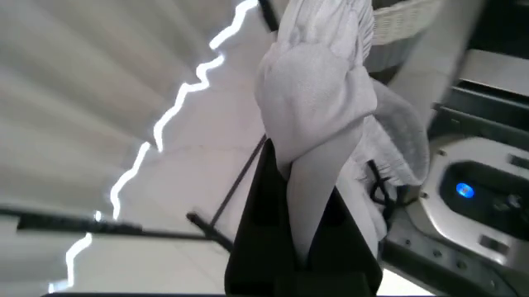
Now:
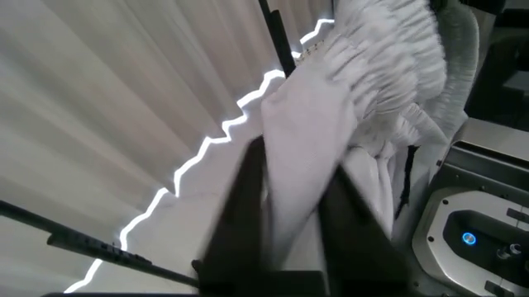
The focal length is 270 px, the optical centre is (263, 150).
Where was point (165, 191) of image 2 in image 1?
[148, 147]
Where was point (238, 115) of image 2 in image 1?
[213, 58]
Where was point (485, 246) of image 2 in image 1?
[483, 197]
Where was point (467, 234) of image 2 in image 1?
[464, 187]
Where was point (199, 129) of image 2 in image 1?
[174, 80]
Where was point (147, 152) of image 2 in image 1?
[120, 109]
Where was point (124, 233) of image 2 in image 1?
[114, 192]
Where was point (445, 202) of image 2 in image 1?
[441, 153]
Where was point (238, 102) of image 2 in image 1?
[211, 44]
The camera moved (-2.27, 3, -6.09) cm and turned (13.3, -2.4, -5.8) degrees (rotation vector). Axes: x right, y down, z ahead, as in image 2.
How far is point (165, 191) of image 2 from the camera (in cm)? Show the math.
Match in image 1: (148, 147)
Lens distortion: small
With the camera's turn undone = (148, 147) rotated by (-13.3, 2.4, 5.8) degrees = (157, 199)
Shift in x = 157 - 165 = -8 px, too small to triangulate
Depth ~ 144.5 cm
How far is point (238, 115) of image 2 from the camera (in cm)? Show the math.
Match in image 1: (213, 58)
Lens distortion: small
With the camera's turn undone = (213, 58) rotated by (-13.3, 2.4, 5.8) degrees = (233, 120)
Shift in x = 233 - 238 = -5 px, too small to triangulate
Depth ~ 162.8 cm
